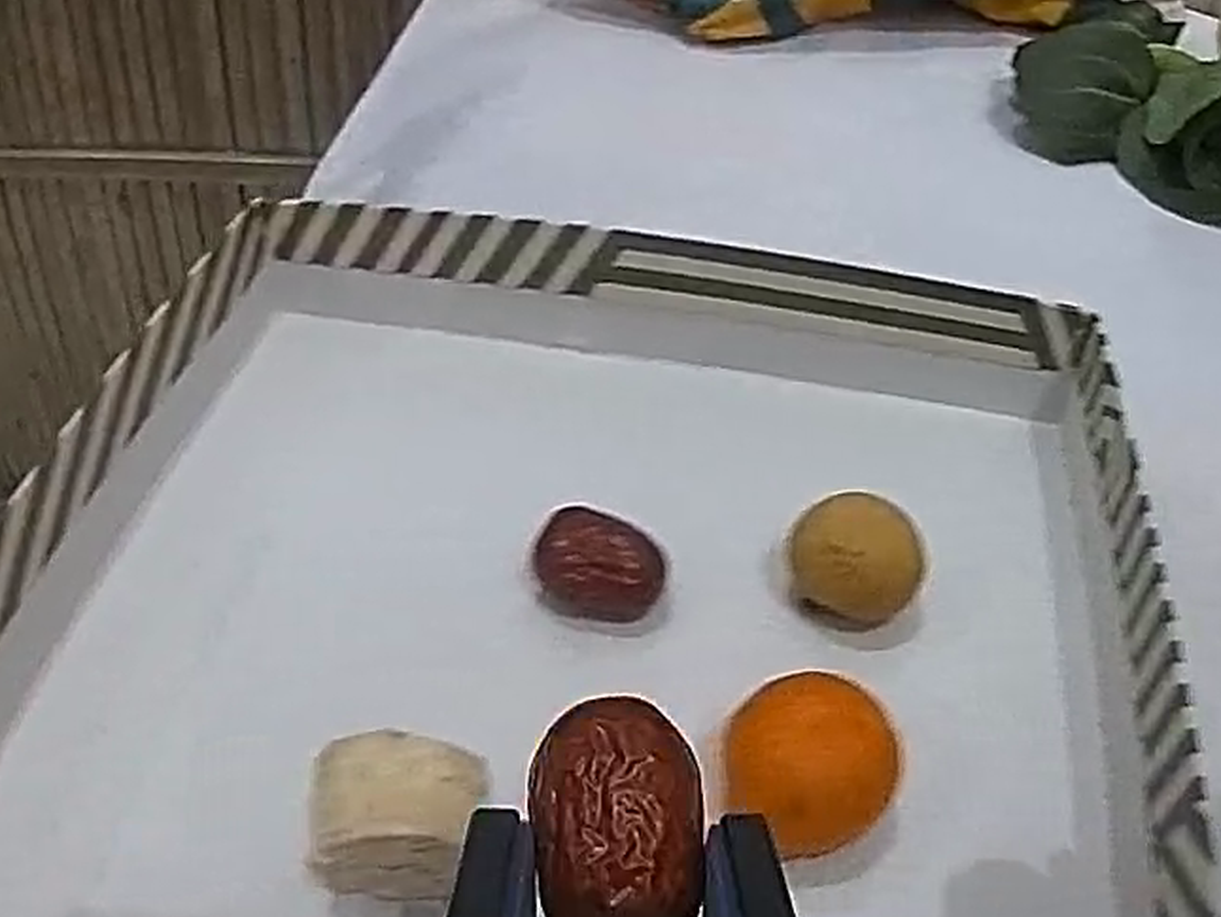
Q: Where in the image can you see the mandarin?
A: (811, 766)
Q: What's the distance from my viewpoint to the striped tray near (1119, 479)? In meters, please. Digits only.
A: 0.236
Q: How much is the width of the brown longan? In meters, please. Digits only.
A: 0.030
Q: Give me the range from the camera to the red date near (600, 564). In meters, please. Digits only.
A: 0.229
